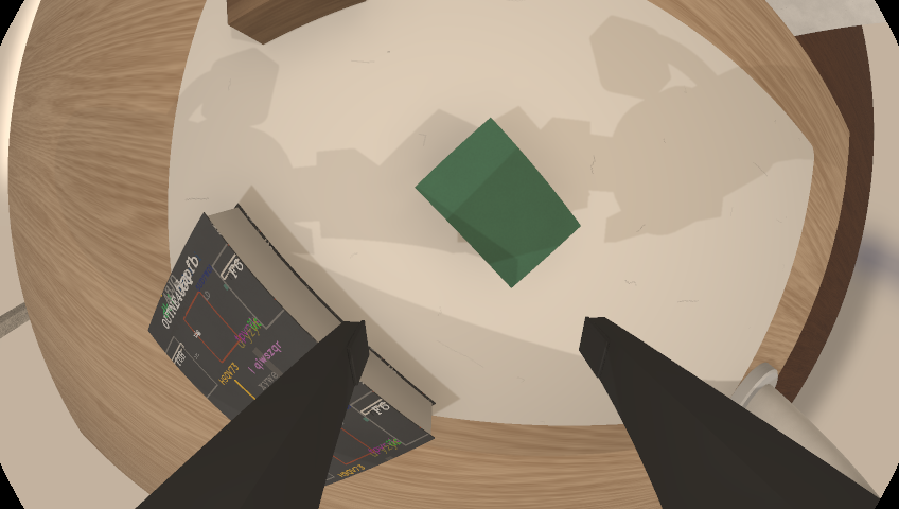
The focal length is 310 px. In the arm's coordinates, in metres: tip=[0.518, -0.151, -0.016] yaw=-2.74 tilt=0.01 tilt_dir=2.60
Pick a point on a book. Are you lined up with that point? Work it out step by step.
Book: pixel (264, 328)
Going straight down, the gripper lands at: (464, 265)
Offset right in the picture: about -0.111 m
Offset up in the picture: about -0.026 m
Picture right, in the arm's axes = (cos(yaw), sin(yaw)) = (cos(-2.74), sin(-2.74)) = (-0.920, -0.391)
Picture up, in the arm's axes = (-sin(yaw), cos(yaw)) = (0.391, -0.920)
Move = offset right * picture right + offset up * picture up = -0.111 * (-0.920, -0.391) + (-0.026) * (0.391, -0.920) = (0.092, 0.067) m
Goal = tip + move = (0.518, -0.151) + (0.092, 0.067) = (0.610, -0.084) m
Length of the move = sqrt(0.092^2 + 0.067^2) = 0.114 m
Lined up (within 0.02 m)? 0.114 >= 0.02, so no
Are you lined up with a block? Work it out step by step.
Block: pixel (498, 203)
Going straight down, the gripper lands at: (464, 265)
Offset right in the picture: about 0.011 m
Offset up in the picture: about 0.039 m
Picture right, in the arm's axes = (cos(yaw), sin(yaw)) = (cos(-2.74), sin(-2.74)) = (-0.920, -0.391)
Picture up, in the arm's axes = (-sin(yaw), cos(yaw)) = (0.391, -0.920)
Move = offset right * picture right + offset up * picture up = 0.011 * (-0.920, -0.391) + 0.039 * (0.391, -0.920) = (0.005, -0.040) m
Goal = tip + move = (0.518, -0.151) + (0.005, -0.040) = (0.523, -0.191) m
Length of the move = sqrt(0.005^2 + (-0.040)^2) = 0.040 m
Lined up (within 0.02 m)? 0.040 >= 0.02, so no
